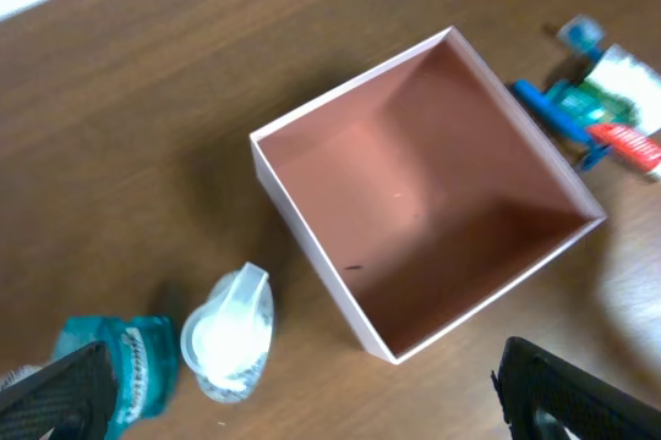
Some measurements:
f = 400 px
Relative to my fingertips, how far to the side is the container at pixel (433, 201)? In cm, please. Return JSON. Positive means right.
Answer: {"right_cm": 11.9}
